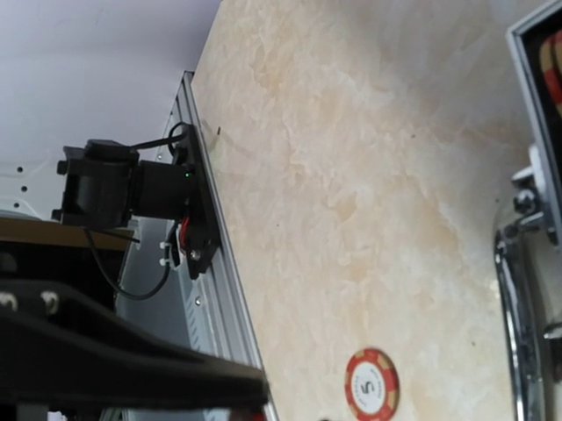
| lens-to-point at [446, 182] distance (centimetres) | 19.1 |
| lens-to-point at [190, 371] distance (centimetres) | 9.1 |
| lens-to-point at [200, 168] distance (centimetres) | 48.7 |
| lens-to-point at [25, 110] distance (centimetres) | 61.3 |
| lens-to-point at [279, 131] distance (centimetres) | 34.3 |
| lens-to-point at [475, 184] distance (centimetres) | 17.7 |
